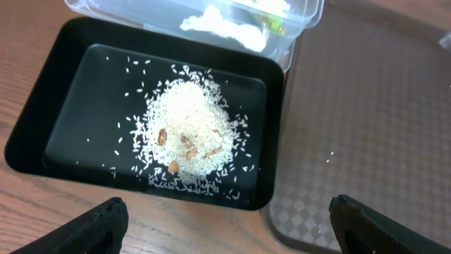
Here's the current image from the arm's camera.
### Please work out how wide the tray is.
19.0 cm.

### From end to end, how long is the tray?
27.3 cm.

